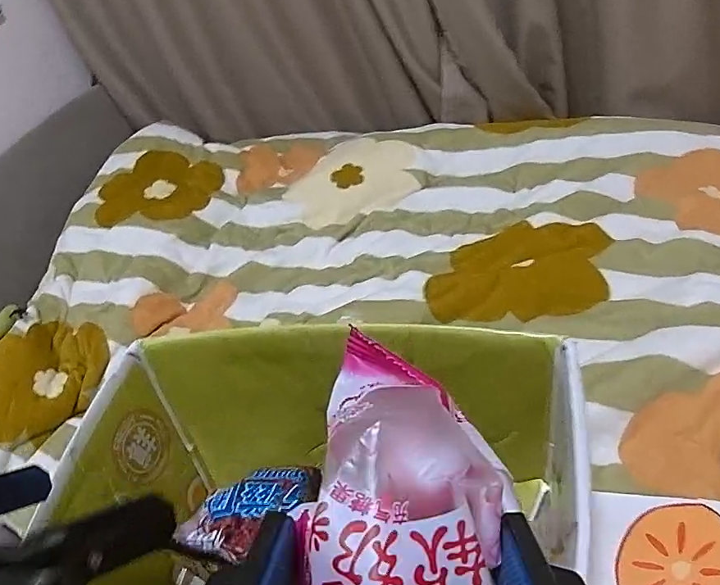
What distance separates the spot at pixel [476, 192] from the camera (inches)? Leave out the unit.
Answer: 34.5
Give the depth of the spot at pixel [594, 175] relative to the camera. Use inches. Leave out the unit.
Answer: 31.4
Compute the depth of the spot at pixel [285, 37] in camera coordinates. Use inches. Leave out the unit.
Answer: 46.6
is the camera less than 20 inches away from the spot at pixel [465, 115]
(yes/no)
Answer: No
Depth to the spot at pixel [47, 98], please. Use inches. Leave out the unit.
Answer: 44.6
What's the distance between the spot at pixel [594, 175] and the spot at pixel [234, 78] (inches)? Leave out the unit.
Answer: 38.1
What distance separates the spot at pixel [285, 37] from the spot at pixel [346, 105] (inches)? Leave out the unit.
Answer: 9.9
